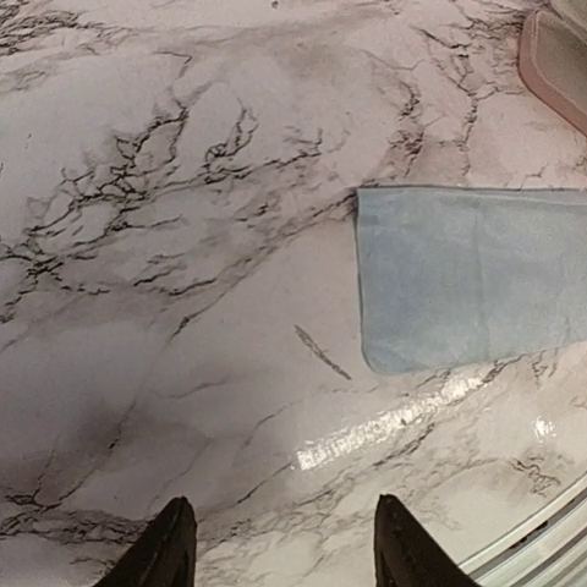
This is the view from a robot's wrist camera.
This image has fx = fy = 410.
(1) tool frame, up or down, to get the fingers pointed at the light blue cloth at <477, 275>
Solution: Move up.
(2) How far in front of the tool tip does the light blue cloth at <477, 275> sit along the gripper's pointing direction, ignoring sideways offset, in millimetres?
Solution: 92 millimetres or so.
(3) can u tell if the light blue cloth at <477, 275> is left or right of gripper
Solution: Looks like right.
